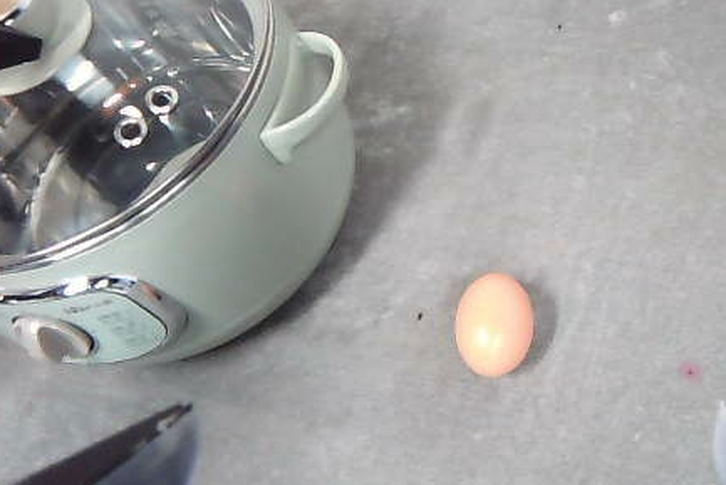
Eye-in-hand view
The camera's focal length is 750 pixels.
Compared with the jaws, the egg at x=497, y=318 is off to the right.
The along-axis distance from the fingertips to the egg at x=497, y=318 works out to 26 cm.
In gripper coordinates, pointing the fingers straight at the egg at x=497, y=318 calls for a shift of 1 cm right and 9 cm down.
